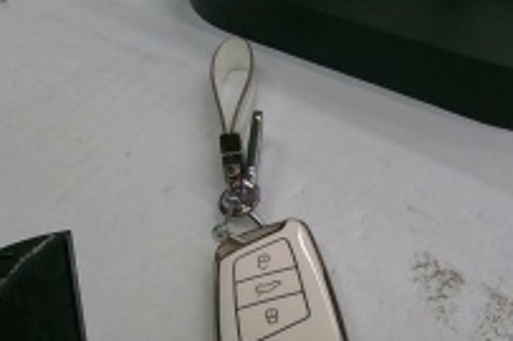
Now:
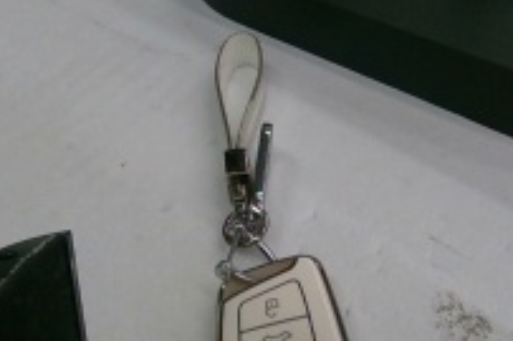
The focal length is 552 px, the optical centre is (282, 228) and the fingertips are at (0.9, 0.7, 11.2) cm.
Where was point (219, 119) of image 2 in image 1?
[215, 113]
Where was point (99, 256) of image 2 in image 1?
[105, 231]
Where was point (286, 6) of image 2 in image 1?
[274, 14]
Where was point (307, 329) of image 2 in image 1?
[294, 278]
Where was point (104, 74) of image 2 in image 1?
[109, 79]
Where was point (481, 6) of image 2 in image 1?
[453, 13]
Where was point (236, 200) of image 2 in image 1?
[230, 177]
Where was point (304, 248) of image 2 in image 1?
[293, 215]
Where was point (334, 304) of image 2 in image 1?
[321, 259]
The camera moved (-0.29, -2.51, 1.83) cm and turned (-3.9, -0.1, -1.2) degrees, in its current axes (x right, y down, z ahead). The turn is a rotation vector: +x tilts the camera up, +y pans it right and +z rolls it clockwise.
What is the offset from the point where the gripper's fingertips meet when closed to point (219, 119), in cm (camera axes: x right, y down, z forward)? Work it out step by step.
Match in image 1: (215, 113)
Lens distortion: small
With the camera's turn undone = (215, 113) rotated by (3.9, 0.1, 1.2) degrees = (218, 72)
Disparity in y = 72 - 119 = -47 px
Pixels from centre = 72 - 228 = -156 px
Depth = (focal length · move down - pixels from centre · move ahead) / disparity = (552 · (-2.51) - (-156) · 1.83) / (-47) = (-1385.52 - (-285.48)) / (-47) = -1100.04 / (-47) = 23.4 cm
Right of the camera = (x - centre x) · depth / focal length = (219 - 282) · 23.4 / 552 = -2.7 cm
Down from the camera = (y - centre y) · depth / focal length = (119 - 228) · 23.4 / 552 = -4.6 cm
Offset = (right, down, depth) - fingertips = (-2.7, -4.6, 23.4) - (0.9, 0.7, 11.2) = (-3.6, -5.3, 12.2) cm
Between the fingers? no
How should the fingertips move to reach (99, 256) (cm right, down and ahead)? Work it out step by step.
Match in image 1: (105, 231)
Lens distortion: small
With the camera's turn undone = (105, 231) rotated by (3.9, 0.1, 1.2) degrees = (106, 190)
Disparity in y = 190 - 256 = -66 px
Pixels from centre = 190 - 228 = -38 px
Depth = (focal length · move down - pixels from centre · move ahead) / disparity = (552 · (-2.51) - (-38) · 1.83) / (-66) = (-1385.52 - (-69.54)) / (-66) = -1315.98 / (-66) = 19.9 cm
Right of the camera = (x - centre x) · depth / focal length = (99 - 282) · 19.9 / 552 = -6.6 cm
Down from the camera = (y - centre y) · depth / focal length = (256 - 228) · 19.9 / 552 = 1.0 cm
Offset = (right, down, depth) - fingertips = (-6.6, 1.0, 19.9) - (0.9, 0.7, 11.2) = (-7.5, 0.3, 8.7) cm
Between the fingers? no
